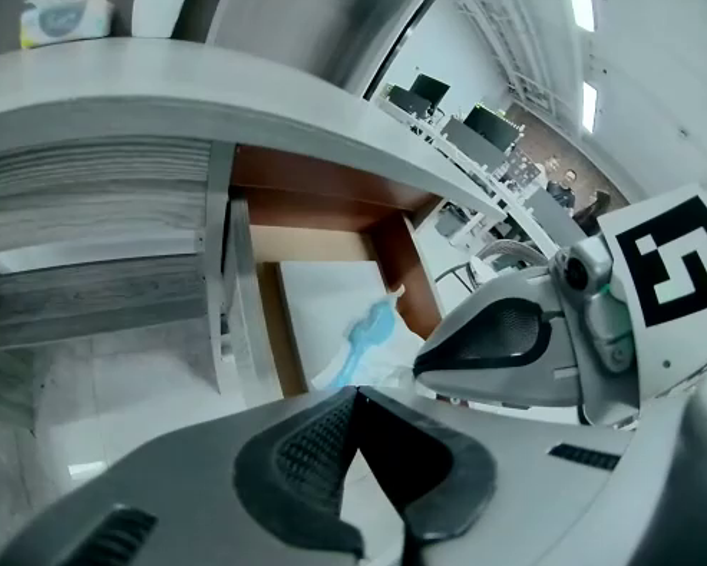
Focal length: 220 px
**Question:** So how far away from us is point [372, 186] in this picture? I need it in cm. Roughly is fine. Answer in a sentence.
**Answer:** Point [372, 186] sits 18 centimeters from the camera.

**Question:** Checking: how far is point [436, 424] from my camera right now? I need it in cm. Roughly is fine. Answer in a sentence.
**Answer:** The depth of point [436, 424] is 6 centimeters.

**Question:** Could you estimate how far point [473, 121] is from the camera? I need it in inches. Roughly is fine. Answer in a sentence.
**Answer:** Measured from the camera, point [473, 121] is 70 inches away.

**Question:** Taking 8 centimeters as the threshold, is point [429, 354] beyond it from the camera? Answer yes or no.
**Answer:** yes

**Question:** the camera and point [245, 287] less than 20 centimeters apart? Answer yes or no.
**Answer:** yes

